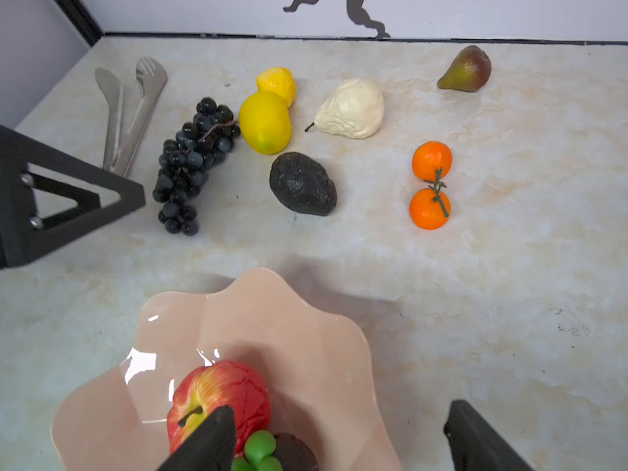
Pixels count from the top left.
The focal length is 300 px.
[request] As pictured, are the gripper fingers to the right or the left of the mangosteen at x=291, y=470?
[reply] right
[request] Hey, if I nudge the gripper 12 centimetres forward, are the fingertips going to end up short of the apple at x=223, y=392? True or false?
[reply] false
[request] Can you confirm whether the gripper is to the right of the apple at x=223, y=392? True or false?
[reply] true
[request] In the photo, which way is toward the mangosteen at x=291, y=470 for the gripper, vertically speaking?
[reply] down
